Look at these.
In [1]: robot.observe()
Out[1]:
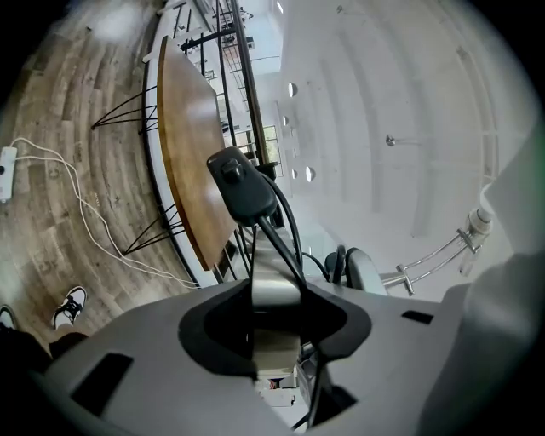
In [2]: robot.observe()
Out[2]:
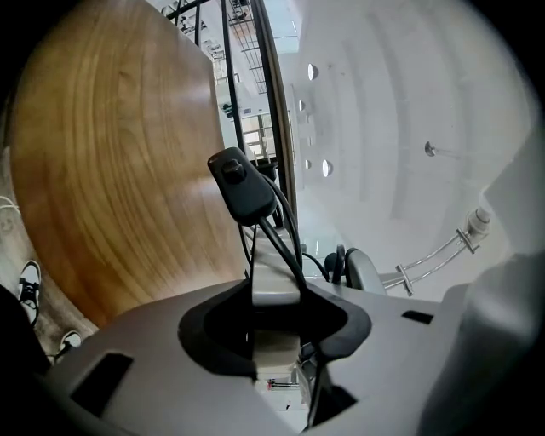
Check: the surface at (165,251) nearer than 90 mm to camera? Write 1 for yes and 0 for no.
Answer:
0
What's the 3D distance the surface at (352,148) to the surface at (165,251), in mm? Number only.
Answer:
4909
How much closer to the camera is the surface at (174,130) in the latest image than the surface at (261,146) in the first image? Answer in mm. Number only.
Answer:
637
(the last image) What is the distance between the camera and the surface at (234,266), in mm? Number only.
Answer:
537
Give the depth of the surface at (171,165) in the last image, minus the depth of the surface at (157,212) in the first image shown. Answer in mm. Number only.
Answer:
-652
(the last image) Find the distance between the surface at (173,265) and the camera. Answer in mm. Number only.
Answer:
213
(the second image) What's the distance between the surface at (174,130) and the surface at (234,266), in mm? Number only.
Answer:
526
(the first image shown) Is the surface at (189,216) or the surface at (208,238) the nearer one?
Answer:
surface at (189,216)
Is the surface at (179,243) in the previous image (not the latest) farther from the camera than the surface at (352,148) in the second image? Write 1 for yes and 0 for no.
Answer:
0
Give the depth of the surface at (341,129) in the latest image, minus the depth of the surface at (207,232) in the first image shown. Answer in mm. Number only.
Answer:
3243
